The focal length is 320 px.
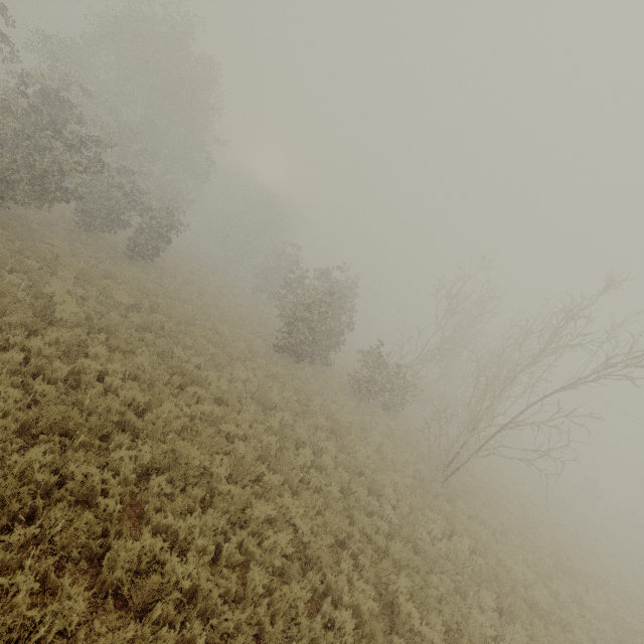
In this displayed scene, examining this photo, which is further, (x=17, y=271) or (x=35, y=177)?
(x=35, y=177)

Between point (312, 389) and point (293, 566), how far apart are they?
411 inches

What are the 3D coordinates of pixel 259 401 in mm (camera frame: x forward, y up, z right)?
(11844, -2942, -2313)

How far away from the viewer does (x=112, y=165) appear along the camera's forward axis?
2389 centimetres

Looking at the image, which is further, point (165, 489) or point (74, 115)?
point (74, 115)

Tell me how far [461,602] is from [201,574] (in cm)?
640

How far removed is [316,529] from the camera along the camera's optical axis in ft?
23.5

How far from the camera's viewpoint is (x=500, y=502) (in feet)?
54.3

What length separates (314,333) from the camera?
19.7 metres

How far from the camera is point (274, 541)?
6.25 m

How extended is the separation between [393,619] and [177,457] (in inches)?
216

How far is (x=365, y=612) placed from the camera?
19.2 feet

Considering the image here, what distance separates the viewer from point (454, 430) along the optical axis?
3028cm

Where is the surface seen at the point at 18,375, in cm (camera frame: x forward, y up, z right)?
(655, -110, -618)

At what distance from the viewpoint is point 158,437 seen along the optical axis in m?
6.82

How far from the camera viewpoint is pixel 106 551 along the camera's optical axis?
4.57 metres

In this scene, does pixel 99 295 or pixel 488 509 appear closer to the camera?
pixel 99 295

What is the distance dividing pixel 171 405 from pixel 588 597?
16635 mm

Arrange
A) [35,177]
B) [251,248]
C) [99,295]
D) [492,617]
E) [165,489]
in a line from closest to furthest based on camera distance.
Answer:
1. [165,489]
2. [492,617]
3. [99,295]
4. [35,177]
5. [251,248]

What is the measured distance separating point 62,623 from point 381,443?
1262cm

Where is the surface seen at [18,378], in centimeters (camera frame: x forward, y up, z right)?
(649, -115, -611)

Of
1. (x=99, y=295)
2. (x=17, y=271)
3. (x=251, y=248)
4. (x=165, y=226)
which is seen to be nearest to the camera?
(x=17, y=271)
